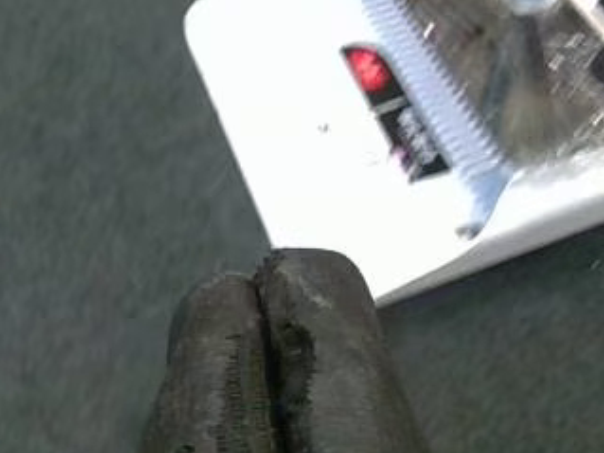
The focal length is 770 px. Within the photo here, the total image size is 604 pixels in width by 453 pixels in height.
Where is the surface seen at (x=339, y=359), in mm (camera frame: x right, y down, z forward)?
(3, 12, 70)

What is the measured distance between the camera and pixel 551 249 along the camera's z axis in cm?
50.2

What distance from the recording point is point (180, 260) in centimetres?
46.8

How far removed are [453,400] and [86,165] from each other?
0.876 ft

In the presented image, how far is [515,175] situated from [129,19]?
11.93 inches

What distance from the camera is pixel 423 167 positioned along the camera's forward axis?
1.649 ft

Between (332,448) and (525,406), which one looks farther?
(525,406)

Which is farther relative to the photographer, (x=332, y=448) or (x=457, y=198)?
(x=457, y=198)

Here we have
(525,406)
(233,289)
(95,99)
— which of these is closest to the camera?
(233,289)

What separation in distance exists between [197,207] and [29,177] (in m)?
0.113

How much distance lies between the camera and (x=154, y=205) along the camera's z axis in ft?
1.590

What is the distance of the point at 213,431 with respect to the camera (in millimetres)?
65

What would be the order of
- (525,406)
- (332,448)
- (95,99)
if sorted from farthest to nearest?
(95,99) > (525,406) > (332,448)

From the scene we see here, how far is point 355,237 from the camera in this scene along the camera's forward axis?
48.1 cm

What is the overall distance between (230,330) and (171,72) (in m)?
0.484

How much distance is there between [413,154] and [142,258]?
7.31 inches

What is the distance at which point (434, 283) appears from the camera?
468mm

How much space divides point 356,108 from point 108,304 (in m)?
0.209

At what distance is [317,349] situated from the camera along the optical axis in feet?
0.238

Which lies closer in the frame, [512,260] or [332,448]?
[332,448]

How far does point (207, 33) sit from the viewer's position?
55.1 centimetres

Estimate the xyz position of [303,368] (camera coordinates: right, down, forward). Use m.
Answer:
(0.000, 0.013, 0.071)

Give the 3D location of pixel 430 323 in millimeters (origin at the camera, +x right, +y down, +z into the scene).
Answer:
(74, 56, 469)
